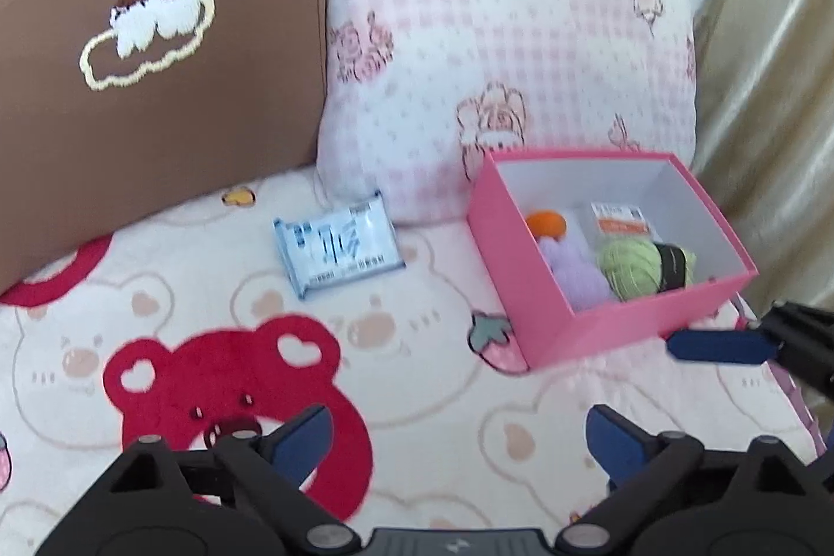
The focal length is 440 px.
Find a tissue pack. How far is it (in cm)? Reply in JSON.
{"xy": [338, 245], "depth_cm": 42.5}
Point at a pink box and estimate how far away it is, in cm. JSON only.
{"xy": [574, 321], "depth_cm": 34.3}
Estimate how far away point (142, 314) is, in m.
0.36
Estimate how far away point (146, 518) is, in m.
0.05
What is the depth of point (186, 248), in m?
0.41
